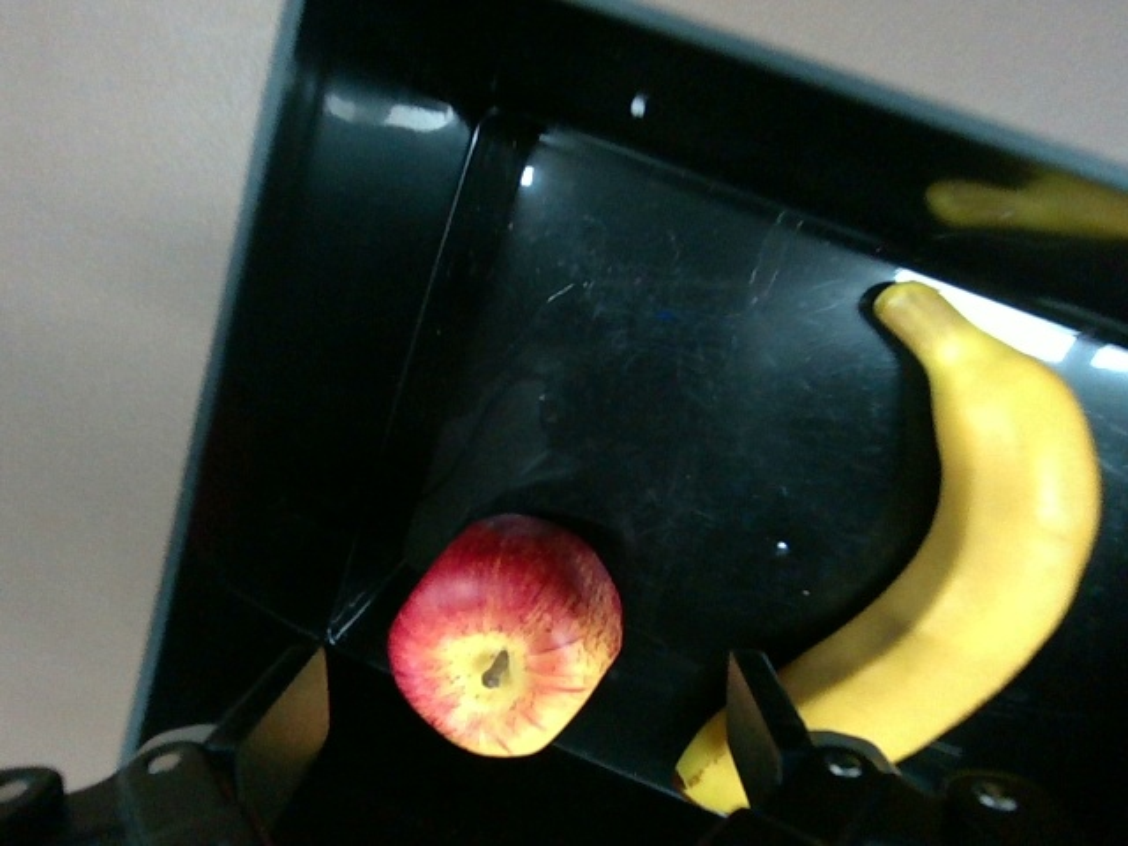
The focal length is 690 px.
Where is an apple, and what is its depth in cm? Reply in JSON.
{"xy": [506, 633], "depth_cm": 19.5}
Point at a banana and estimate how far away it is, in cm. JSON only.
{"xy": [984, 591], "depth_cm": 19.4}
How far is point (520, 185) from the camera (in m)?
0.232
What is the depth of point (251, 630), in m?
0.215
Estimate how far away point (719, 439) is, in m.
0.237
